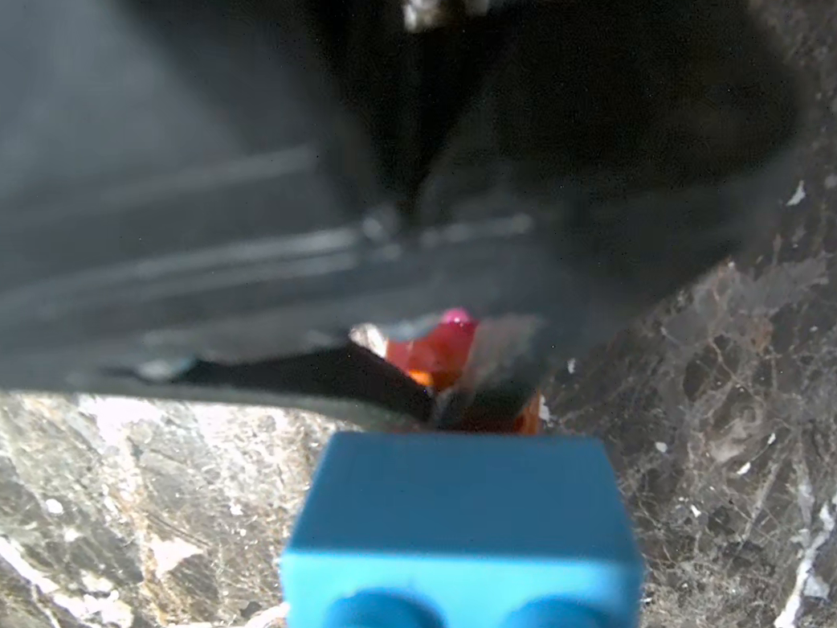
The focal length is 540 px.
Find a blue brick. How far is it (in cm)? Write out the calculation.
Location: (463, 563)
Edge pixels: (290, 606), (637, 606)
Span in pixels = 637 - 290 = 347 px
Physical span ≈ 3.1 cm
Depth = focal length * physical span / span in pixels = 540 * 3.1 / 347 = 4.8 cm
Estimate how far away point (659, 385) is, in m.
0.156
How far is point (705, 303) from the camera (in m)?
0.146
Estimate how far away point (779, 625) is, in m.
0.207
